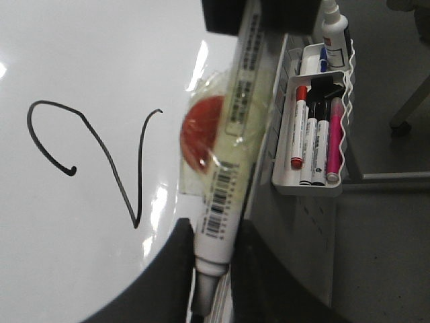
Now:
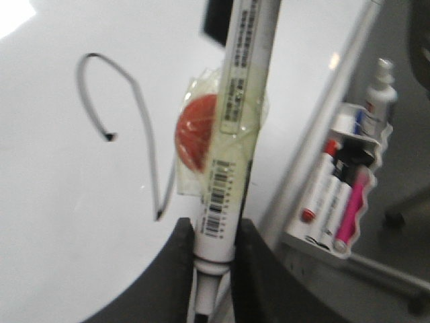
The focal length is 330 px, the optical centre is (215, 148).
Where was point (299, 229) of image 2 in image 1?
[292, 177]
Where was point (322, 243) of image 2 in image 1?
[316, 182]
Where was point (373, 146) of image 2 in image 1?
[340, 76]
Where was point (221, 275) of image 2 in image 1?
on the gripper
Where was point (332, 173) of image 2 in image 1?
[308, 116]
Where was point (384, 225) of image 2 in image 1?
[393, 137]
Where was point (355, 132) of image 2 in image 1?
[323, 70]
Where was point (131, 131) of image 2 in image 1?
[92, 158]
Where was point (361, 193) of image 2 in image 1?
[339, 123]
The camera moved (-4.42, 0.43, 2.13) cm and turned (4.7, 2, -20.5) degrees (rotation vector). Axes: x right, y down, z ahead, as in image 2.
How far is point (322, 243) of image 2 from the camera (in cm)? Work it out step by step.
Match in image 1: (316, 182)
Lens distortion: small
Corrected for the turn = (316, 182) rotated by (-4.7, -2, 20.5) degrees = (282, 240)
Disparity in x = 282 − 322 = -40 px
Pixels from centre = 282 − 215 = 67 px
Depth = (focal length × move right − pixels from centre × move ahead) / disparity = (330 × (-4.42) − 67 × 2.13) / (-40) = (-1458.6 − 142.71) / (-40) = -1601.31 / (-40) = 40.0 cm
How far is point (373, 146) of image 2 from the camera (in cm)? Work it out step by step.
Match in image 1: (340, 76)
Lens distortion: small
Corrected for the turn = (340, 76) rotated by (-4.7, -2, 20.5) degrees = (338, 149)
Disparity in x = 338 − 373 = -35 px
Pixels from centre = 338 − 215 = 123 px
Depth = (focal length × move right − pixels from centre × move ahead) / disparity = (330 × (-4.42) − 123 × 2.13) / (-35) = (-1458.6 − 261.99) / (-35) = -1720.59 / (-35) = 49.2 cm
